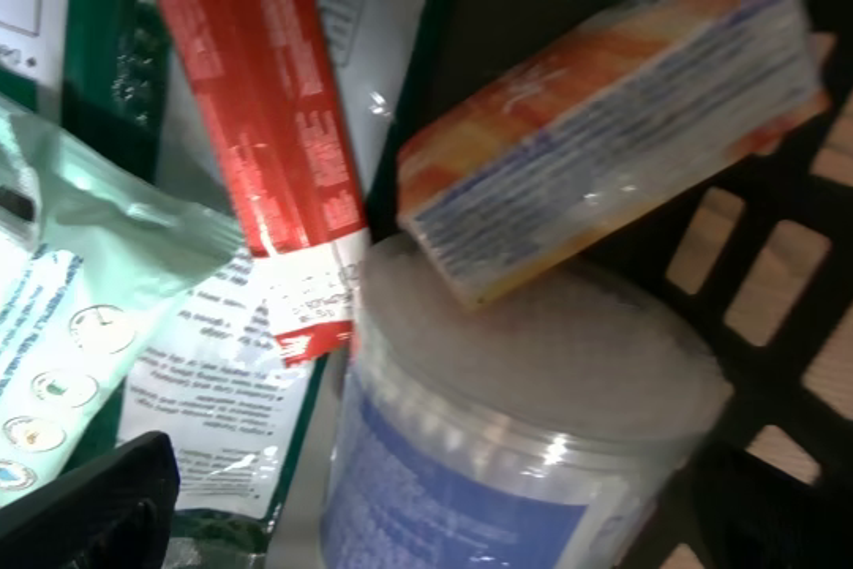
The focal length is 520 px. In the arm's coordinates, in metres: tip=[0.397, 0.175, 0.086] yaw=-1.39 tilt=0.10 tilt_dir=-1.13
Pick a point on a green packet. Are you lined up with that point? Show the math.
Green packet: at (75, 253)
Where the gripper would land: (436, 466)
Error right in the picture ≈ -0.075 m
Error up in the picture ≈ 0.030 m
Picture right, in the arm's axes = (cos(yaw), sin(yaw)) = (cos(-1.39), sin(-1.39)) = (0.180, -0.984)
Picture up, in the arm's axes = (-sin(yaw), cos(yaw)) = (0.984, 0.180)
Move = error right × picture right + error up × picture up = -0.075 × (0.180, -0.984) + 0.030 × (0.984, 0.180) = (0.016, 0.079) m
New position = tip + move = (0.397, 0.175) + (0.016, 0.079) = (0.413, 0.254) m
Length of the move = √(0.016² + 0.079²) = 0.081 m
Lined up (within 0.02 m)? 0.081 ≥ 0.02, so no
